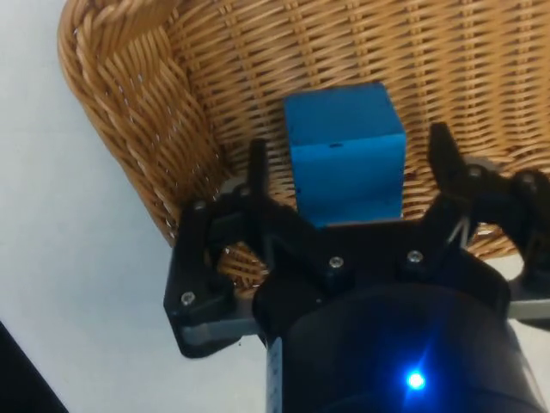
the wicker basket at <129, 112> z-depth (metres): 0.23
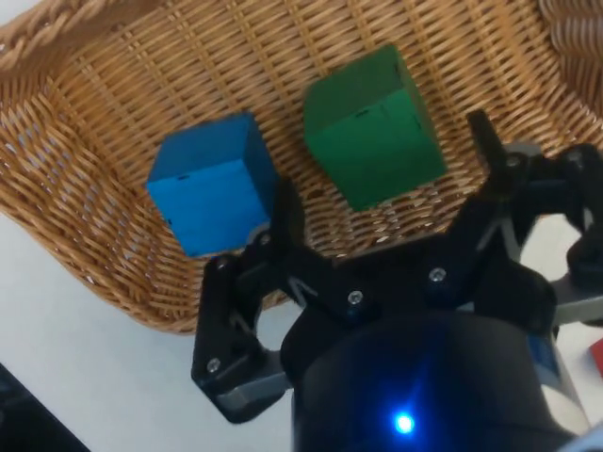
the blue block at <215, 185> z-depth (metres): 0.27
